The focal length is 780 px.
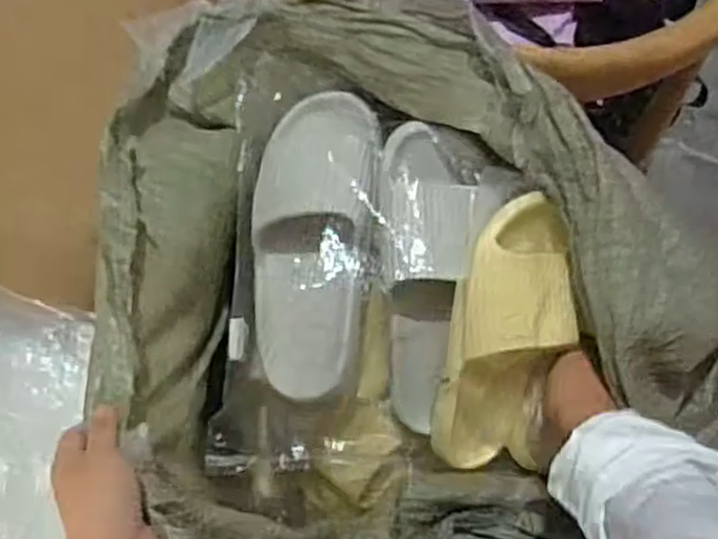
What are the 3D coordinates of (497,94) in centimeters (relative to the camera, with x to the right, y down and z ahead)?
(10.7, -13.0, 61.0)

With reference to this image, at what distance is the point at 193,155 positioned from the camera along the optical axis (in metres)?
0.686

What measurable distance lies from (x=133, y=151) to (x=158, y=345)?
155 mm

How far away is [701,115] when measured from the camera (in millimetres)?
1349

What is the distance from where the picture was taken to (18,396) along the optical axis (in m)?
0.656

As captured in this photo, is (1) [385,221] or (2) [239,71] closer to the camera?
(1) [385,221]

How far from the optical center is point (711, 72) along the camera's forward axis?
4.388 feet

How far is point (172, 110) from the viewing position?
695 millimetres

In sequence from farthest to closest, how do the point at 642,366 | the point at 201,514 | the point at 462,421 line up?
the point at 462,421 → the point at 642,366 → the point at 201,514

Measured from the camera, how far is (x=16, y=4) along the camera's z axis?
77.0 cm

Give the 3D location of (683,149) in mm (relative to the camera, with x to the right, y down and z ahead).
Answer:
(548, -200, 1306)

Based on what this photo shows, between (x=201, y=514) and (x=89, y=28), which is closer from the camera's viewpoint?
(x=201, y=514)

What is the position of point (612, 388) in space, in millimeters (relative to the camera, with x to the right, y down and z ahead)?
(200, 94, 590)

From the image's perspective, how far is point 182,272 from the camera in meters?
0.652

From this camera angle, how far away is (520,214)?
625 millimetres

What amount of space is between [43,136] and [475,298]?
40.6cm

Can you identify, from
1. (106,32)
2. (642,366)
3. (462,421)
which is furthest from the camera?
(106,32)

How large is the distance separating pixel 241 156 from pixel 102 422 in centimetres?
27.6

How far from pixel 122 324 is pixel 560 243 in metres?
0.344

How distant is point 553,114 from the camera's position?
597mm

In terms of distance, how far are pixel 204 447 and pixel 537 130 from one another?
36.4cm

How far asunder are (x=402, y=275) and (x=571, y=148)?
0.165 meters

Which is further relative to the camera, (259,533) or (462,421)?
(462,421)
